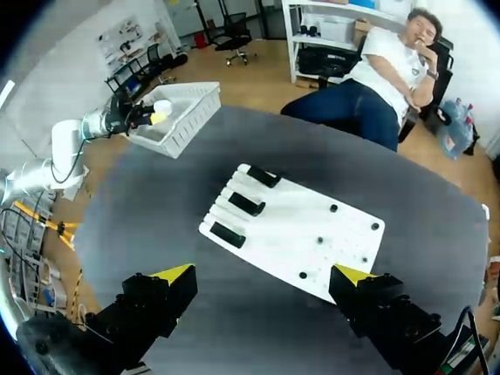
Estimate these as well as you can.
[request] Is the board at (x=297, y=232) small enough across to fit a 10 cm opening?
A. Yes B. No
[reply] B. No
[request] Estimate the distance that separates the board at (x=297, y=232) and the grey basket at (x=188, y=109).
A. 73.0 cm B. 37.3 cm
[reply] B. 37.3 cm
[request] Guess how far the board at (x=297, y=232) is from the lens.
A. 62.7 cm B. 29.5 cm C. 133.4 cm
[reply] B. 29.5 cm
